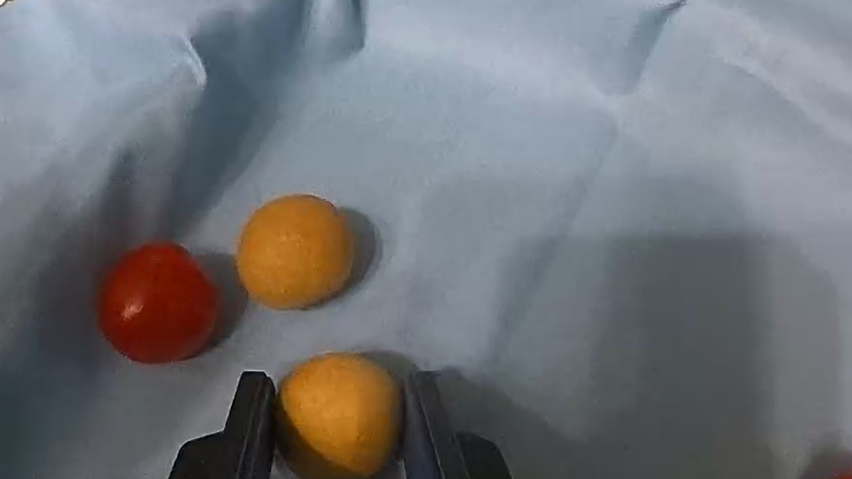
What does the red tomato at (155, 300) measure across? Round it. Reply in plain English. Close to 3 centimetres.
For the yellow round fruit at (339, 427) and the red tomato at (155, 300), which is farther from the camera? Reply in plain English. It would be the red tomato.
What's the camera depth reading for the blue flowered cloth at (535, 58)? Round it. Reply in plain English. About 16 centimetres.
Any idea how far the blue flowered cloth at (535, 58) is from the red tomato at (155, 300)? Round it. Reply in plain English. Straight line: 12 centimetres.
